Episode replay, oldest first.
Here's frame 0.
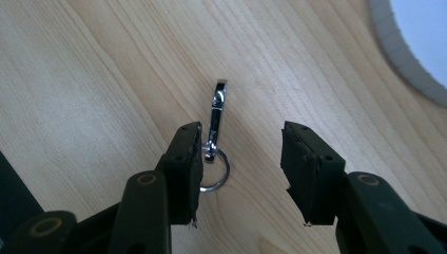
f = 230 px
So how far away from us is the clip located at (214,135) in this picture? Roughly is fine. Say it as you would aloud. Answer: one hundred thirty-eight millimetres
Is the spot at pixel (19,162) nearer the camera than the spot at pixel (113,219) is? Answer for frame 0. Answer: no
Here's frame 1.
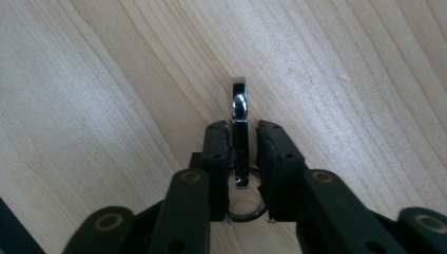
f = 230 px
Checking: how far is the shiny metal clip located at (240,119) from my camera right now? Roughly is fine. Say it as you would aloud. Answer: eighty-five millimetres
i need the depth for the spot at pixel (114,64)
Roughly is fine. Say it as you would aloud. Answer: one hundred eight millimetres
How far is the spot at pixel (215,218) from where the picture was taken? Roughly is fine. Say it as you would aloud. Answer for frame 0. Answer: one hundred forty-four millimetres
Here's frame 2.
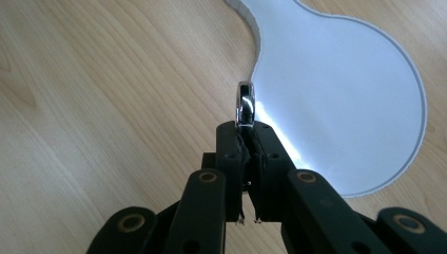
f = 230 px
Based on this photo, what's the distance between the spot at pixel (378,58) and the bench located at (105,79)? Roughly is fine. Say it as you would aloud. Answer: two hundred fifty-eight millimetres
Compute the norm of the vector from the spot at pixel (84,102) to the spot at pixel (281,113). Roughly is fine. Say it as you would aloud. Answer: one hundred seventy-nine millimetres
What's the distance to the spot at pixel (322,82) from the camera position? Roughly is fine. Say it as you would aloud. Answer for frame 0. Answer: one hundred forty-three millimetres
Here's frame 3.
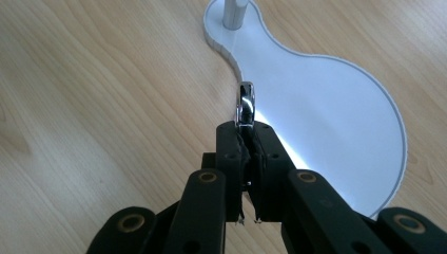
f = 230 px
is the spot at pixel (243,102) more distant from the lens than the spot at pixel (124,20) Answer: no
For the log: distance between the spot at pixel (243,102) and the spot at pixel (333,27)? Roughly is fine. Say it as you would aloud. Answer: two hundred one millimetres
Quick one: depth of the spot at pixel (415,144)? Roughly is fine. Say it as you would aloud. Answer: two hundred thirty-four millimetres
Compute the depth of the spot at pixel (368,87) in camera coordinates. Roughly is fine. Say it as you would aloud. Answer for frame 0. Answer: one hundred forty-three millimetres
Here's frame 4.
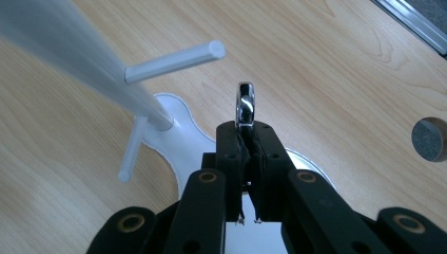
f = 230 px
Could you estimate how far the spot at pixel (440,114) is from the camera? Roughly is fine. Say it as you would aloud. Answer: two hundred fifty-one millimetres
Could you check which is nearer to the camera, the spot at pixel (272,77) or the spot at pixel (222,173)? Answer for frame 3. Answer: the spot at pixel (222,173)
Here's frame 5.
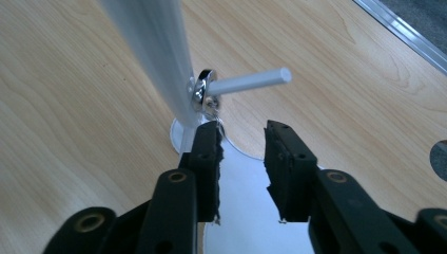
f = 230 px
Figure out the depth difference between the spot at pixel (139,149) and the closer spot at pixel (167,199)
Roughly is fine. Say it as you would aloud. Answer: one hundred ninety-eight millimetres
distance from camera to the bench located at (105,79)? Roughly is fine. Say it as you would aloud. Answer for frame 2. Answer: two hundred eleven millimetres
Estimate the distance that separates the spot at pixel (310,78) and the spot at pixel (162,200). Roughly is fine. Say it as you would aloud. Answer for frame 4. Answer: two hundred six millimetres
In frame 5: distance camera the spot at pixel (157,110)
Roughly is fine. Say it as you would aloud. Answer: two hundred sixty-nine millimetres
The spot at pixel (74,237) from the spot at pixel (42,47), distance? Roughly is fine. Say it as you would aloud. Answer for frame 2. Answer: one hundred seventy-four millimetres
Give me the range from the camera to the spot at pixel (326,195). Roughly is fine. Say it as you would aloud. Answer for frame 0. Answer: seventy-four millimetres
